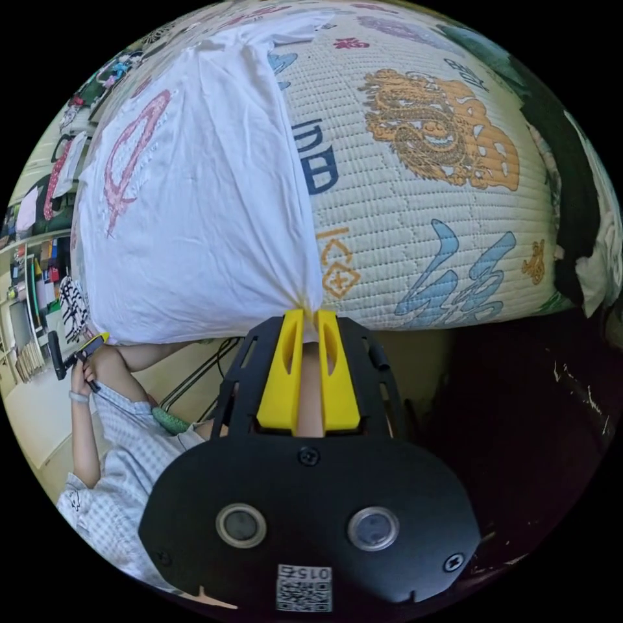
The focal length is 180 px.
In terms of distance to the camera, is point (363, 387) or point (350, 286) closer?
point (363, 387)

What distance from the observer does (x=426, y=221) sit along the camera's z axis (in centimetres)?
12.8

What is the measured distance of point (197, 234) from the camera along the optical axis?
0.17 meters

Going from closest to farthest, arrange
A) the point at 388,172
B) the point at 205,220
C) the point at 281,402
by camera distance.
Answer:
the point at 281,402 → the point at 388,172 → the point at 205,220

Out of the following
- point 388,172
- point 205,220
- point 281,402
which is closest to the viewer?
point 281,402

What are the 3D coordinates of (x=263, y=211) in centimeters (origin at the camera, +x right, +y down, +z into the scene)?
(-4.6, -9.4, 14.5)

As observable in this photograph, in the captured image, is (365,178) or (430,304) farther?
(430,304)

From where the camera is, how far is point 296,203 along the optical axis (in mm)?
138

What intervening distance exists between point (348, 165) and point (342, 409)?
177 millimetres

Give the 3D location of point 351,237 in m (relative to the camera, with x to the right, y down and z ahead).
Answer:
(0.031, -0.066, 0.142)

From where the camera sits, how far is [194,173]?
14.2 cm

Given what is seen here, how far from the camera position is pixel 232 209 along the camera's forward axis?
0.496ft

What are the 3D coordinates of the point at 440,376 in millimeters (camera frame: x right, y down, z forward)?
(599, 283, 717)

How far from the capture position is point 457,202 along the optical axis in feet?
0.38

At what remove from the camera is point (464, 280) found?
0.14m

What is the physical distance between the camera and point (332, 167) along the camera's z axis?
0.13 meters

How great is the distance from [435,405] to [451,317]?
846 millimetres

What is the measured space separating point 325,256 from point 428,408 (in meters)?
1.01

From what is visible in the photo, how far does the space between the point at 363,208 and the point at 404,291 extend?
82 millimetres

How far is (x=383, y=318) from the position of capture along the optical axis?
182mm

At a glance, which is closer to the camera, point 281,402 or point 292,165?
point 281,402

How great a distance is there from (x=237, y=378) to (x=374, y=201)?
15.9 cm

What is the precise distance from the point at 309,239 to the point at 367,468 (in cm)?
15.3
